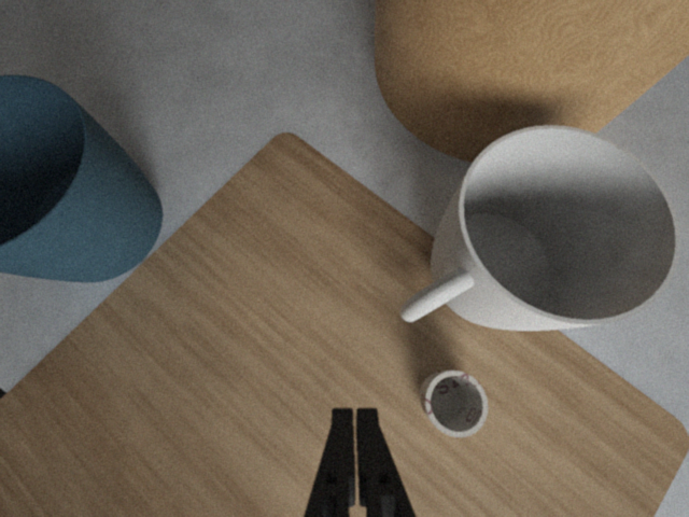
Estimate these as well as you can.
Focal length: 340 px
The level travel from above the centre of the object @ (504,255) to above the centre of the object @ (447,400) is 8.6 centimeters.
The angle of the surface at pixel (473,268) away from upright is 2°.
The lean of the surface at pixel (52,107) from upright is 2°.
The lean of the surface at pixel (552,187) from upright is 4°.
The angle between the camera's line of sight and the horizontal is 74°.
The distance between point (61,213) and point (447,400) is 21.9 centimeters.
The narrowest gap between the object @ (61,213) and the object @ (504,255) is 16.0 centimeters.
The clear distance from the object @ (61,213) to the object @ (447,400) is 19.0 centimeters.
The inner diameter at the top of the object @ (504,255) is 8.5 centimeters.
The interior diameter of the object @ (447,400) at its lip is 2.7 centimeters.
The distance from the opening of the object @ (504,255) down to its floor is 8.1 centimeters.
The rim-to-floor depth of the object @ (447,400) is 2.4 centimeters.
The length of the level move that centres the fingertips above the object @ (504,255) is 11.6 centimeters.
